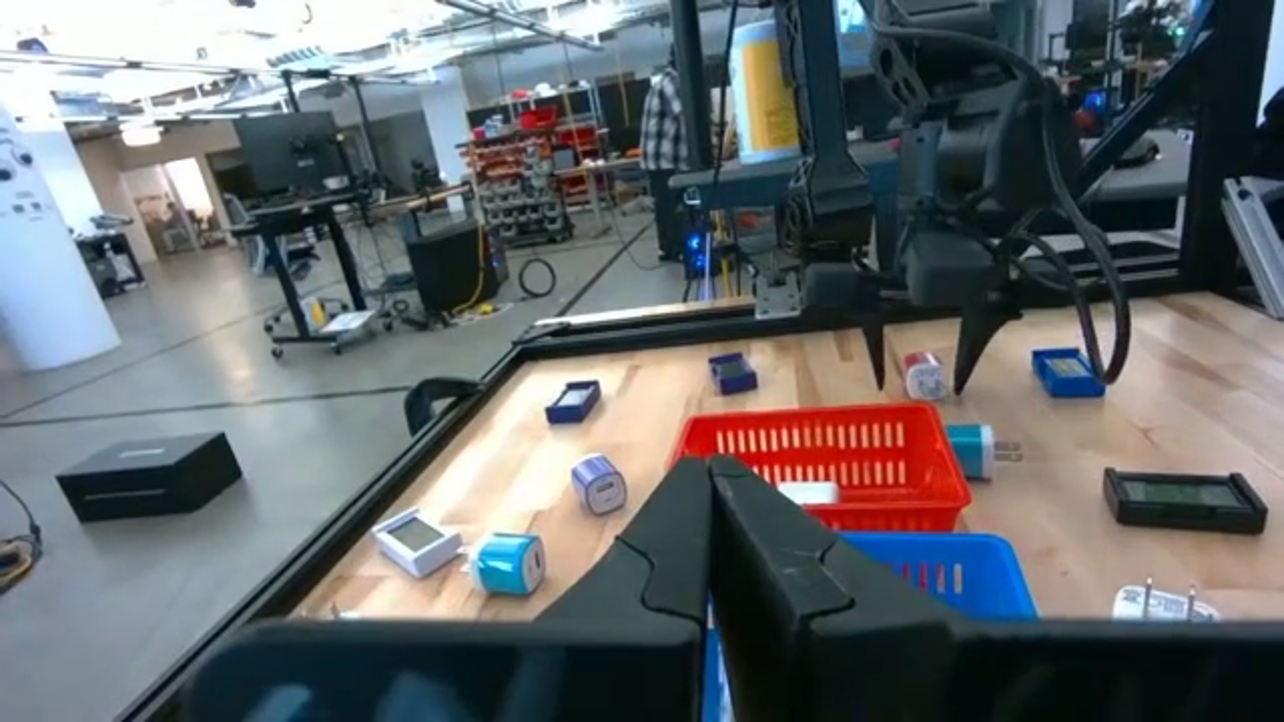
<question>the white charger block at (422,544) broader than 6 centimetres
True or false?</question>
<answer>false</answer>
